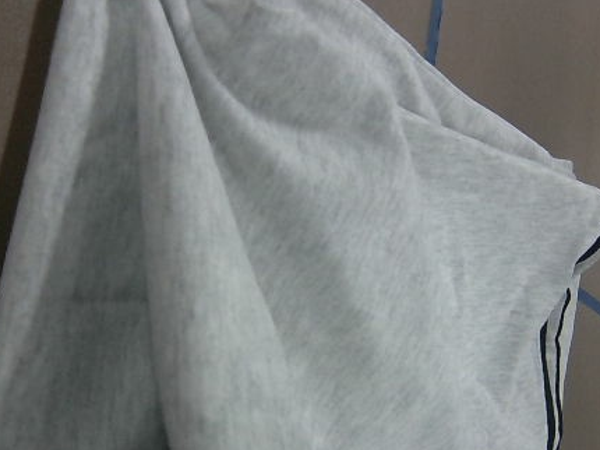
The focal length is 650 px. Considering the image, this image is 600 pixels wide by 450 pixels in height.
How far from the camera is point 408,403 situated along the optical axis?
0.24 meters

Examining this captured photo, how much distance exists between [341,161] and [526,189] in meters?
0.12

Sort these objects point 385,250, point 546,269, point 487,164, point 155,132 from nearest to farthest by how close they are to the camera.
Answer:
point 155,132 < point 385,250 < point 487,164 < point 546,269

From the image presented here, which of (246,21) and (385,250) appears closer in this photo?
(246,21)

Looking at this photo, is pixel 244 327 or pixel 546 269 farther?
pixel 546 269

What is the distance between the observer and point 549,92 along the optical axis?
0.42m

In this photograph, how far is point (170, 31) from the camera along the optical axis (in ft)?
0.59

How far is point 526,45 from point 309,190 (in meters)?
0.26

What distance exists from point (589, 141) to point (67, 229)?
0.43 metres

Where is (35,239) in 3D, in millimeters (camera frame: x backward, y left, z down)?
(-157, 63, 4)

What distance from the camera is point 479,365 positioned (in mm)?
312

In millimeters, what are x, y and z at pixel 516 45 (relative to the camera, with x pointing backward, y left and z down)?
(-388, -128, -106)

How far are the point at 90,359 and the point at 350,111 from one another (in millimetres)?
109

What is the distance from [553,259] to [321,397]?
0.15 metres

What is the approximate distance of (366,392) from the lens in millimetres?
234

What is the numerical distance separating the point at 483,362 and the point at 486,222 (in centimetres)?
7.3

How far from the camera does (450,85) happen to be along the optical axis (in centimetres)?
28.1

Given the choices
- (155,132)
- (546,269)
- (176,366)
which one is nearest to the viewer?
(176,366)

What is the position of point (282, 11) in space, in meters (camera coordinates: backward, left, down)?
(-0.194, 0.005, -0.062)

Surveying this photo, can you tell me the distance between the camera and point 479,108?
299 millimetres

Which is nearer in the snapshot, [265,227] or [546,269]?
[265,227]

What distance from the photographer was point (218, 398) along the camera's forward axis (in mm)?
144

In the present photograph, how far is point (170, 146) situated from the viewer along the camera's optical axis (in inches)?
6.63
